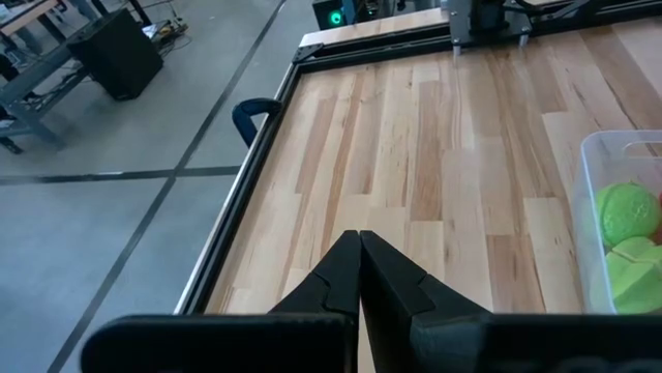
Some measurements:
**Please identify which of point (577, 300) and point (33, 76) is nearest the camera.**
Point (577, 300).

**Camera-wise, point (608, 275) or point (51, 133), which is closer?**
Point (608, 275).

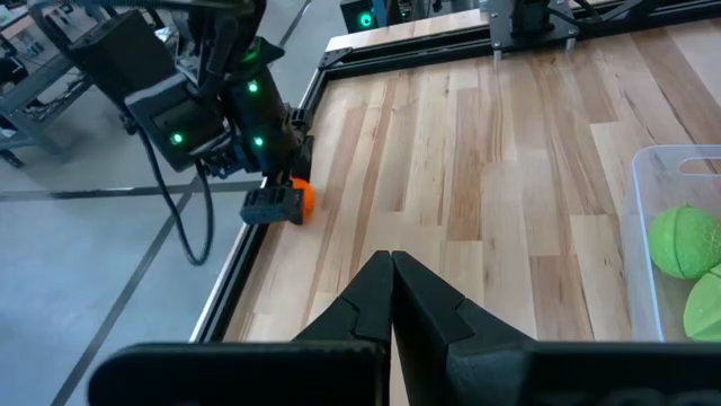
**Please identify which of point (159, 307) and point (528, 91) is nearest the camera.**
Point (528, 91).

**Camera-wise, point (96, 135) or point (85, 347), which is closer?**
Point (85, 347).

